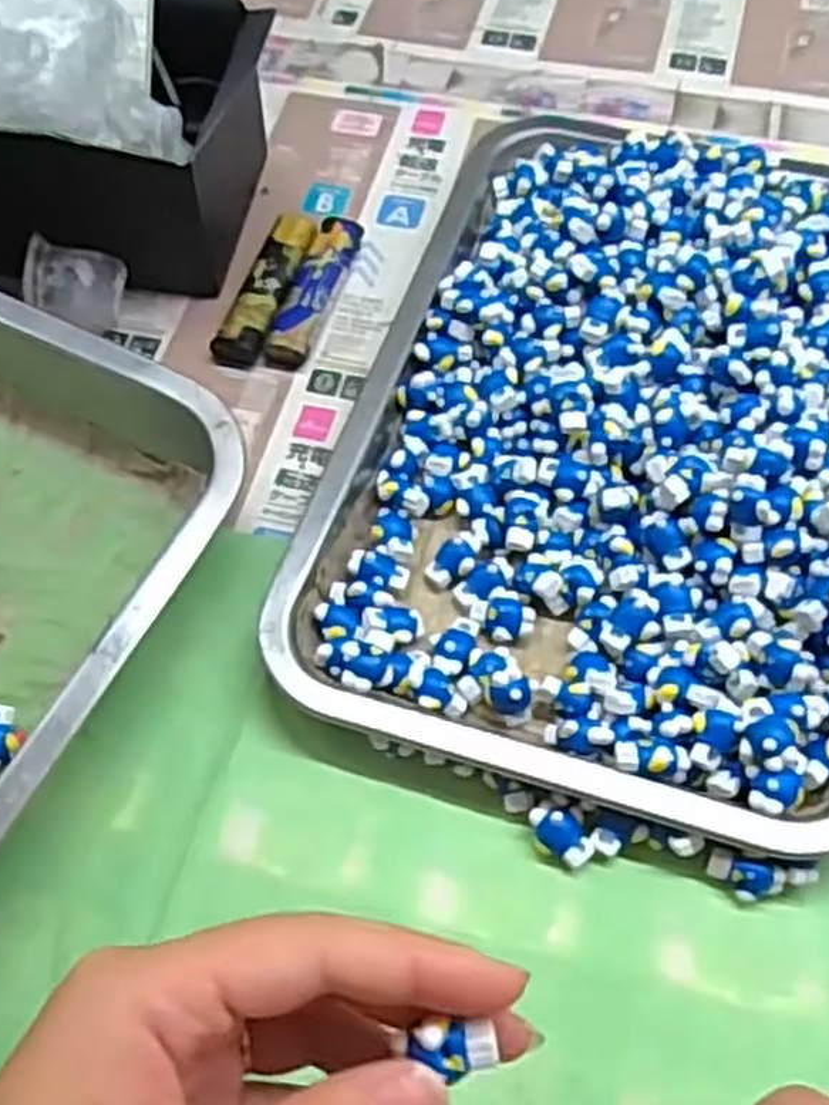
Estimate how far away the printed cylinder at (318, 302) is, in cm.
45.1
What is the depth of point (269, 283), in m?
0.449
